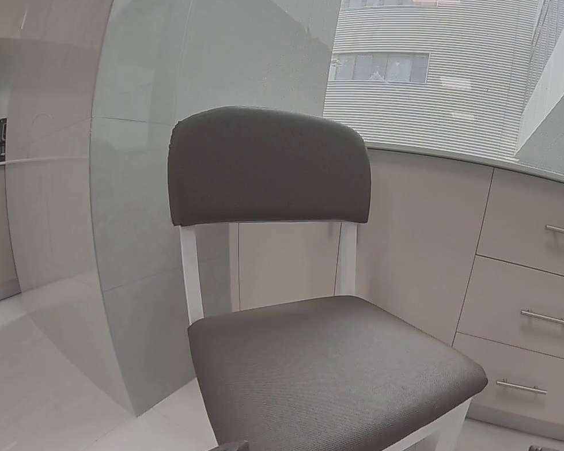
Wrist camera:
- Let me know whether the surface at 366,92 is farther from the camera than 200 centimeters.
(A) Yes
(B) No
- B
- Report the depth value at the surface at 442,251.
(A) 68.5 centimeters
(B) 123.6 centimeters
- A
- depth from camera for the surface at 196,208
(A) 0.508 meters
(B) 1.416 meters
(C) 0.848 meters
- A
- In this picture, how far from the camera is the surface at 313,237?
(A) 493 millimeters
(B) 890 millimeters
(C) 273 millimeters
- B
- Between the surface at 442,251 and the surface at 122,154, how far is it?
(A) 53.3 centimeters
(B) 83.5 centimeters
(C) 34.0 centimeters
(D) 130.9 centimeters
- B
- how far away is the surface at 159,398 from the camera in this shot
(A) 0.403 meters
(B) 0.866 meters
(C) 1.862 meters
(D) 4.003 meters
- B
